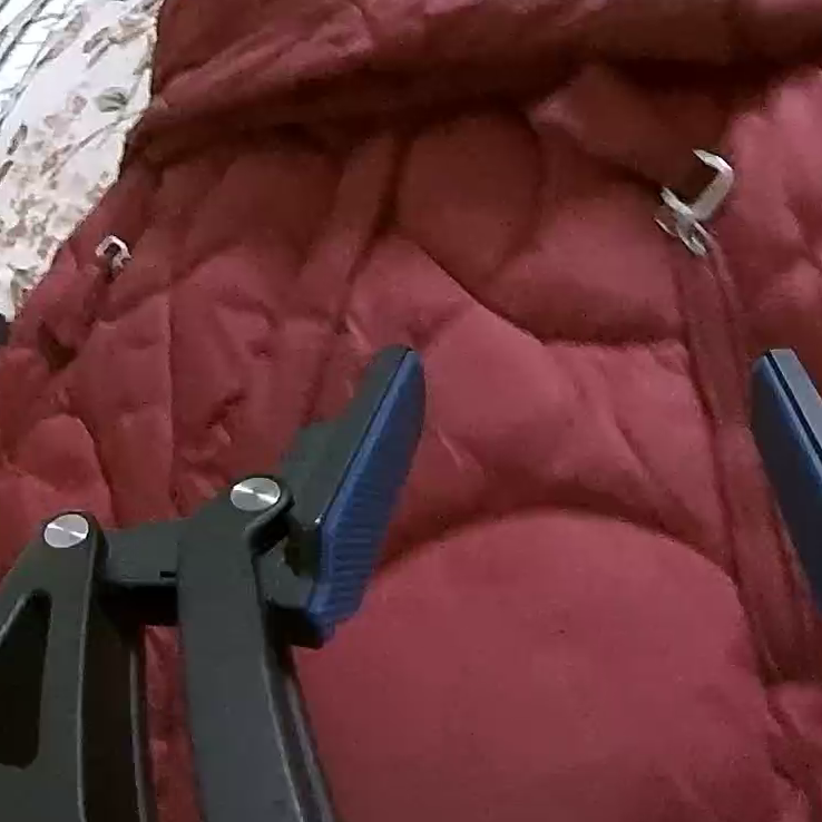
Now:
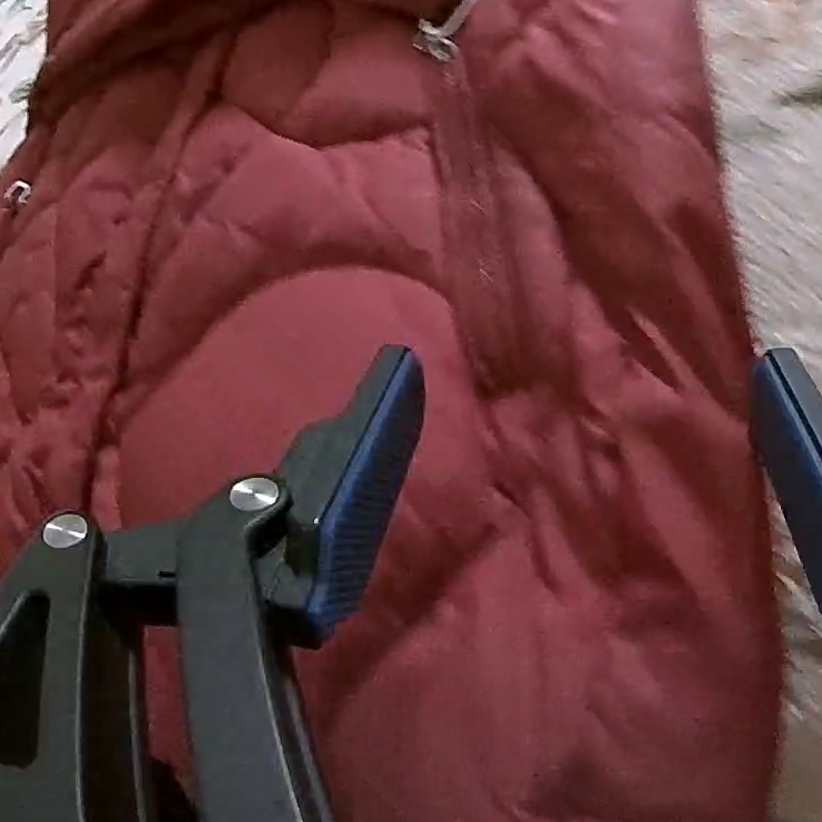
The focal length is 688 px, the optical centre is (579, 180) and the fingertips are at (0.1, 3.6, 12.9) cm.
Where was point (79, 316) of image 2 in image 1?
[209, 461]
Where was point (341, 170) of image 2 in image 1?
[582, 385]
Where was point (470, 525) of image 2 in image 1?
[754, 810]
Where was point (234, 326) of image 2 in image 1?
[451, 561]
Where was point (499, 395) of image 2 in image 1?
[785, 683]
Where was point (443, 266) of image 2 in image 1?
[725, 537]
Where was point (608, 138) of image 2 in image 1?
out of view
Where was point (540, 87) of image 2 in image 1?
out of view
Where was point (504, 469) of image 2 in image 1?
[786, 754]
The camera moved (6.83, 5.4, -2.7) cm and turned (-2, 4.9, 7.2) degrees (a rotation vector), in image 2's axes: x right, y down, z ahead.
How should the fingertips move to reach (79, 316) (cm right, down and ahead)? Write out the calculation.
Same point in image 1: (209, 461)
Lens distortion: too large to triangulate
Estimated depth ≈ 21.8 cm
Right of the camera ≈ -20.1 cm
Down from the camera ≈ 5.5 cm
From the fingertips = (right, down, depth) - fingertips = (-20.1, 5.5, 21.8) - (0.1, 3.6, 12.9) = (-20.2, 1.9, 8.9) cm
Between the fingers? no
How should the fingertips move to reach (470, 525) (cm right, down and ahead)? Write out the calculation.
Same point in image 1: (754, 810)
Lens distortion: too large to triangulate
Estimated depth ≈ 13.4 cm
Right of the camera ≈ -2.4 cm
Down from the camera ≈ 7.4 cm
From the fingertips = (right, down, depth) - fingertips = (-2.4, 7.4, 13.4) - (0.1, 3.6, 12.9) = (-2.5, 3.8, 0.5) cm
Between the fingers? no
